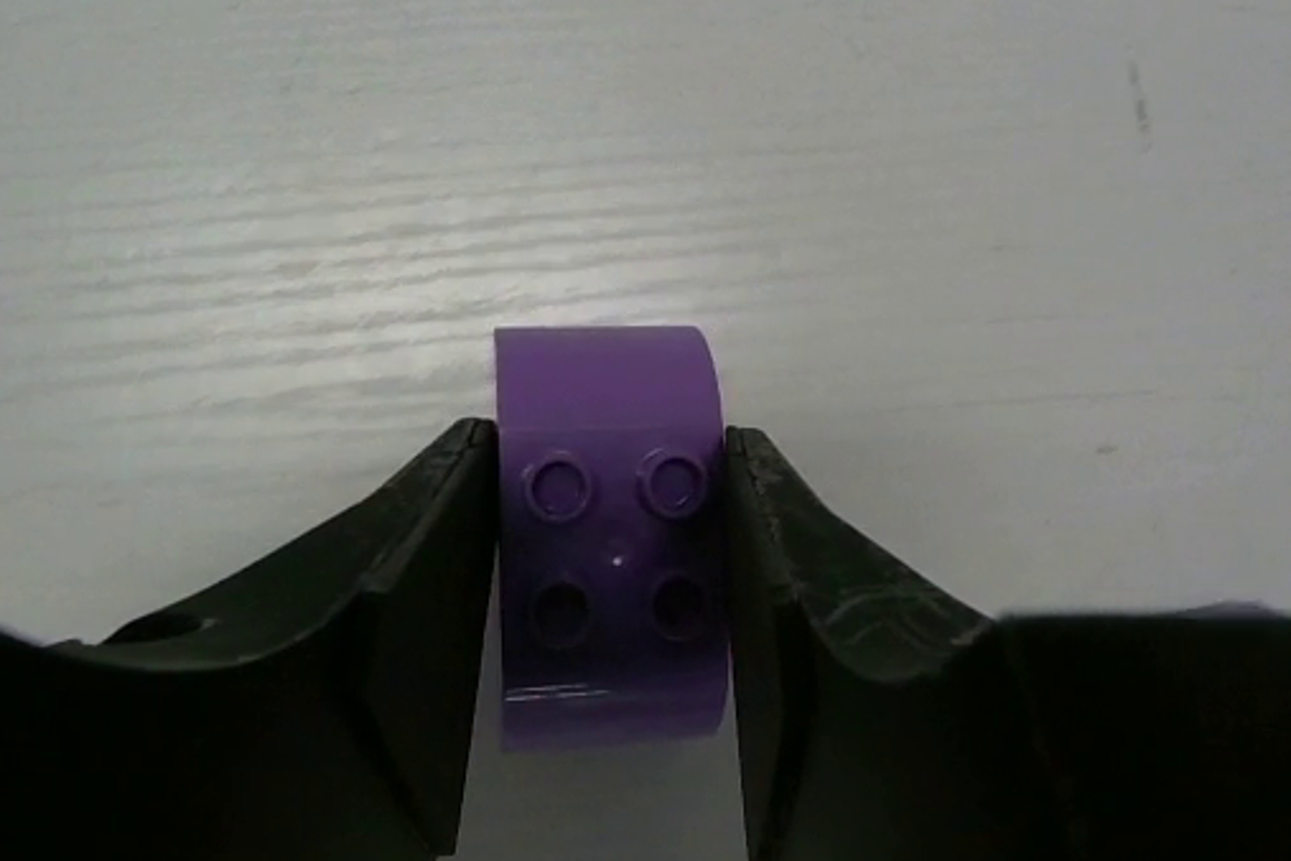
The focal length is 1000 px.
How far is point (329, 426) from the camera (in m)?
0.15
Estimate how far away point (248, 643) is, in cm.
7.0
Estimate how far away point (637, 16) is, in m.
0.16
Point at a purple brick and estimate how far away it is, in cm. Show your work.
Pixel: (607, 411)
Endpoints: (606, 329), (616, 742)
Span in pixels = √((616 - 606)² + (742 - 329)²) = 413 px
Actual span ≈ 5.7 cm
Depth = focal length · actual span / span in pixels = 1000 · 5.7 / 413 = 13.8 cm
